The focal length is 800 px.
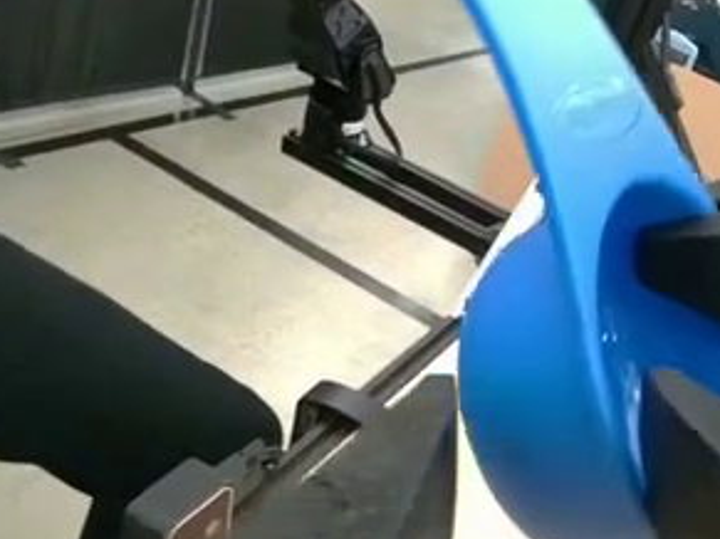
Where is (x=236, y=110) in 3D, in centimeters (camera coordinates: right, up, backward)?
(-42.7, 56.7, -291.6)

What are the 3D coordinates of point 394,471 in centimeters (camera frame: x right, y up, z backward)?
(0.3, -1.9, -7.5)

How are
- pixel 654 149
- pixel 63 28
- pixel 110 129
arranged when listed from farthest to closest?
pixel 110 129 > pixel 63 28 > pixel 654 149

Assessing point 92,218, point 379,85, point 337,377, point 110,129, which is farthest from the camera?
point 110,129

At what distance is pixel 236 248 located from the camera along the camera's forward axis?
2.121 m

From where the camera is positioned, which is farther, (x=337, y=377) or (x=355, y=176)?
(x=337, y=377)

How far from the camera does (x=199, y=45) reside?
282.1cm

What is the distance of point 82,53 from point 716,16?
188.5 centimetres

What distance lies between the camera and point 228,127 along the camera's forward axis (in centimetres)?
276.9

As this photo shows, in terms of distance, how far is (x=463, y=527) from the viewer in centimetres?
45.8

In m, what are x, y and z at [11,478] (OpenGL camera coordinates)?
(-0.559, -0.339, -1.374)

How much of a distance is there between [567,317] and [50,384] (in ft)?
2.046

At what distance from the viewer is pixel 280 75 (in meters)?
3.234

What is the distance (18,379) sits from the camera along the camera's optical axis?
0.657 meters

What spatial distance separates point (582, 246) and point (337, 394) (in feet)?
1.388

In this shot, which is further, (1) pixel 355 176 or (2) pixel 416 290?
(2) pixel 416 290

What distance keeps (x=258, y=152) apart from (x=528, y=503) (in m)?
2.589

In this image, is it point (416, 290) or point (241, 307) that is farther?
point (416, 290)

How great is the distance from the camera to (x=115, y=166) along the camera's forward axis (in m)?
2.336

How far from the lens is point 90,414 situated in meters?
0.673

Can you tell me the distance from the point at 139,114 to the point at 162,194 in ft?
1.723

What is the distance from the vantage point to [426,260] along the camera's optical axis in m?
2.301

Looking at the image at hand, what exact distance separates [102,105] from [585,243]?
2658 mm
